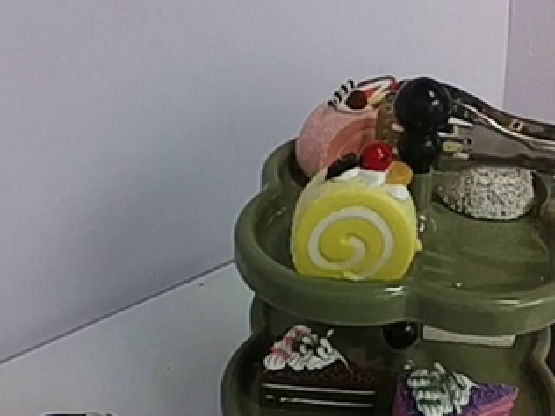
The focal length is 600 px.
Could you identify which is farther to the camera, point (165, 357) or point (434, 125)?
point (165, 357)

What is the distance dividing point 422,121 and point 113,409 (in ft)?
1.355

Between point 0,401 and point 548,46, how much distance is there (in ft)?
3.115

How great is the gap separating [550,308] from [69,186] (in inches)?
19.71

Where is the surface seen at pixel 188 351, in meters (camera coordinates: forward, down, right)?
(0.606, 0.149, -0.093)

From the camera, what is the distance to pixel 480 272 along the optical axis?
274 mm

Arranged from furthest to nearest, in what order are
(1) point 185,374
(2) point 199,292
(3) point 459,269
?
(2) point 199,292 > (1) point 185,374 > (3) point 459,269

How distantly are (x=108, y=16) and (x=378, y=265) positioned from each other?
0.426 metres

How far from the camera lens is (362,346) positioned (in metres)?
0.372

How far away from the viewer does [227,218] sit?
747mm

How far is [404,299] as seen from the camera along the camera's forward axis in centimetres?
25.4

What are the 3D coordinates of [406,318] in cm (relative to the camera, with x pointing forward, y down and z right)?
(25.5, 4.8, 5.7)

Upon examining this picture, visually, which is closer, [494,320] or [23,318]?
[494,320]

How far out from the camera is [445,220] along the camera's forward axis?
1.050ft

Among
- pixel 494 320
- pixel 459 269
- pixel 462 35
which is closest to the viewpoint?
pixel 494 320

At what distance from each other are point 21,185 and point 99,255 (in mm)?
128

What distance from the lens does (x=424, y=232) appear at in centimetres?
30.9

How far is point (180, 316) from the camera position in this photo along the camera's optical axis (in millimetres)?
662

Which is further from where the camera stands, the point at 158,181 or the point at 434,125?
the point at 158,181

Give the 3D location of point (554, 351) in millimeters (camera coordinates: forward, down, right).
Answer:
(553, 145, 282)

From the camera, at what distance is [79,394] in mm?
560

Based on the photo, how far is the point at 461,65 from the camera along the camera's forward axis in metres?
0.910

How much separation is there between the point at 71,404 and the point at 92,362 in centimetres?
6.3
